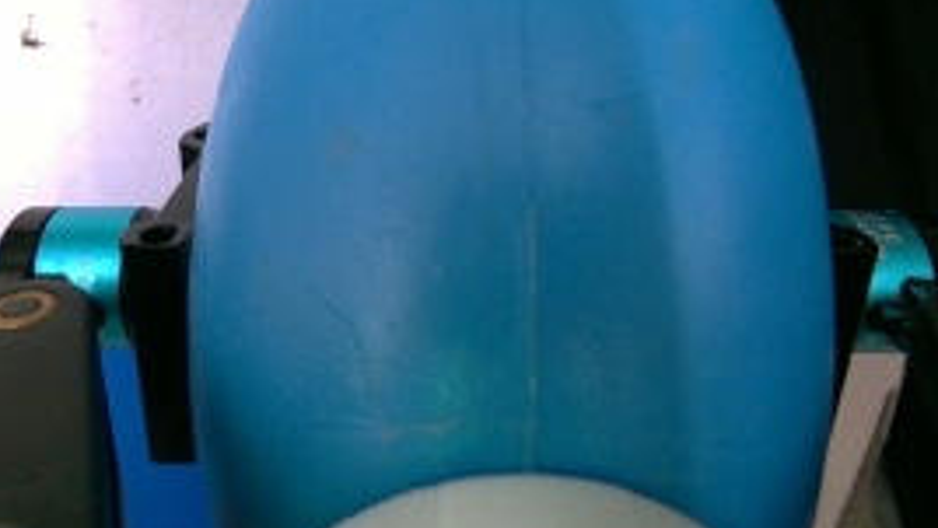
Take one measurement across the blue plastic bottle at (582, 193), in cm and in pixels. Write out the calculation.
Actual size ≈ 5.8 cm
Endpoints: (199, 196), (819, 192)
Size in pixels = √((819 - 199)² + (196 - 192)²) = 620 px
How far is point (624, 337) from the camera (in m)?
0.061
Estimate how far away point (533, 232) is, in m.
0.062
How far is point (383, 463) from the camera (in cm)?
6.0
